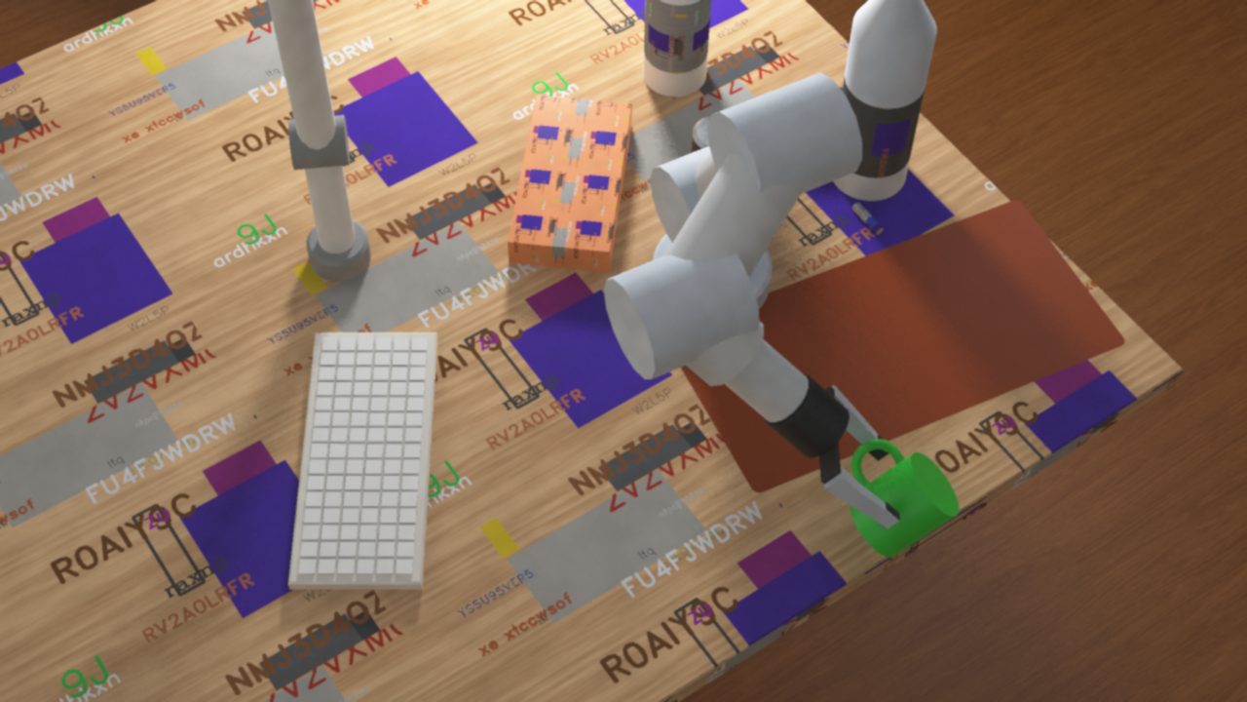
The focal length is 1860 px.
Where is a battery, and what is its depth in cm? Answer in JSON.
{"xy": [867, 218], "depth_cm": 208.6}
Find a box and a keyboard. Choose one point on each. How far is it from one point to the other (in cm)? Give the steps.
Box: at (571, 184), depth ≈ 207.3 cm
Keyboard: at (365, 463), depth ≈ 189.0 cm
Offset across the image ≈ 36.3 cm
Depth offset = 207.3 − 189.0 = 18.3 cm
Total distance = √(offset across the image² + depth offset²) = √(36.3² + 18.3²) = 40.7 cm
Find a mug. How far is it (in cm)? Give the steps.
Pixel: (907, 495)
Opposite edges: (863, 443), (923, 536)
Size in pixels = √((923 − 863)² + (536 − 443)²) = 111 px
Actual size ≈ 11.1 cm
Depth = focal length × actual size ÷ size in pixels = 1860 × 11.1 ÷ 111 = 186.0 cm
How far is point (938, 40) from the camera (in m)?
3.403
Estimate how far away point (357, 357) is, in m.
1.961
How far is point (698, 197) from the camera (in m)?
1.862
